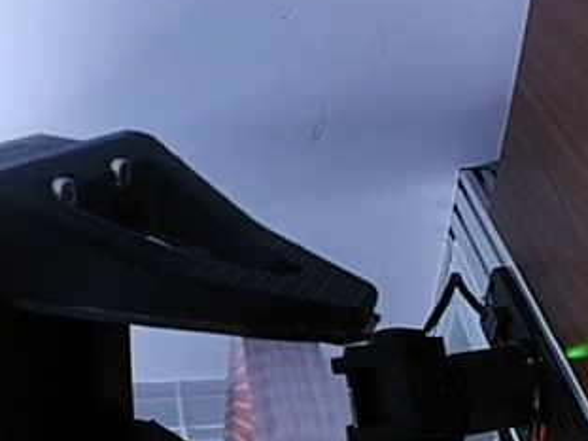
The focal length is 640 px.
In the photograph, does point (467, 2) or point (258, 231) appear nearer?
point (258, 231)

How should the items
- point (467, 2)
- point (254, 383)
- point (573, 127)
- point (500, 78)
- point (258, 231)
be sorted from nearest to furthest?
1. point (254, 383)
2. point (258, 231)
3. point (573, 127)
4. point (467, 2)
5. point (500, 78)

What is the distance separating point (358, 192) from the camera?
0.60 metres

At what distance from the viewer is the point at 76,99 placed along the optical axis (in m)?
0.51

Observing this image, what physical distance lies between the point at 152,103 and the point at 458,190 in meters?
0.30

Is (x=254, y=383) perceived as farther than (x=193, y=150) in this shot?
No

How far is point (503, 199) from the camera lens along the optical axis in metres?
0.50

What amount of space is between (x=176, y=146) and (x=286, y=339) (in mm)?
458

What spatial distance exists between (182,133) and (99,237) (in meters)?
0.44

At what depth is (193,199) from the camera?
0.478 ft

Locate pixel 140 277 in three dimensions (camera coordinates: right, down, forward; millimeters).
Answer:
(-27, 10, 110)

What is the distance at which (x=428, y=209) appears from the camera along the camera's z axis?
2.052ft

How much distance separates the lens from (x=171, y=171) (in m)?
0.15

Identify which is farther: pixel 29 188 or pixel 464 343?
pixel 464 343

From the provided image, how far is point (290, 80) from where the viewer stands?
20.46 inches

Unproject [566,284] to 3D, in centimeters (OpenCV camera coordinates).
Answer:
(18.3, 4.5, 40.5)

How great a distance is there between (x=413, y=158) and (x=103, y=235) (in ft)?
1.63

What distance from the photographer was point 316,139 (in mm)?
560

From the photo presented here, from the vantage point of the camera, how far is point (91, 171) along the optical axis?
0.434 feet

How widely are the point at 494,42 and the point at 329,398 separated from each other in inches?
18.70

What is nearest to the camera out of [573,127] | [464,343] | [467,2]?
[573,127]

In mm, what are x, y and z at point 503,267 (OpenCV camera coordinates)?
(170, 40, 501)

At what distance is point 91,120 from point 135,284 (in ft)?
1.48
